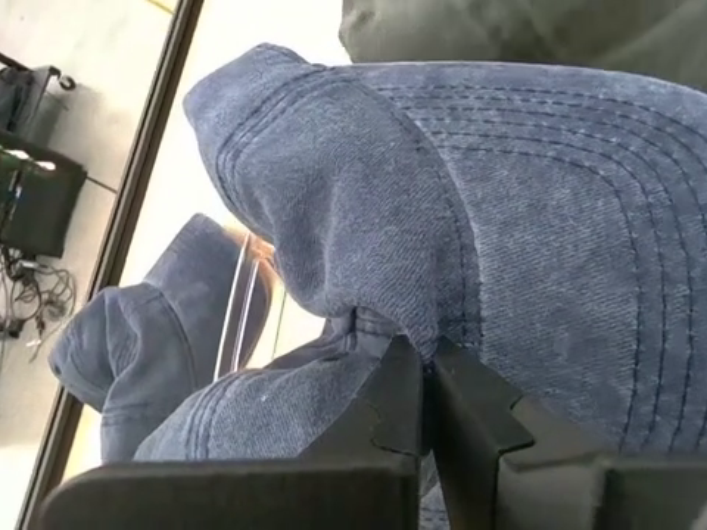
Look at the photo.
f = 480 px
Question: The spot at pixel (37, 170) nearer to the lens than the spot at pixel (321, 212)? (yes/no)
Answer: no

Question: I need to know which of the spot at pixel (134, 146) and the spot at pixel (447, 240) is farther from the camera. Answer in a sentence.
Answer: Between the spot at pixel (134, 146) and the spot at pixel (447, 240), the greater distance from the camera belongs to the spot at pixel (134, 146).

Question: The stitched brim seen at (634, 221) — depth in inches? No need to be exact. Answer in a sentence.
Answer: The distance between the lens and the stitched brim seen at (634, 221) is 5 inches.

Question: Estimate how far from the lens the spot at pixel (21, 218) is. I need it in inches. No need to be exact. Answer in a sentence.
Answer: The spot at pixel (21, 218) appears at a camera distance of 86 inches.

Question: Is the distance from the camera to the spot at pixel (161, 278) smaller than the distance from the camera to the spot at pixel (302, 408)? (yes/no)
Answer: no

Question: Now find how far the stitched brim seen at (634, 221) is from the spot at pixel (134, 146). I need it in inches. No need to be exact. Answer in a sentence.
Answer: The straight-line distance between the spot at pixel (134, 146) and the stitched brim seen at (634, 221) is 21 inches.

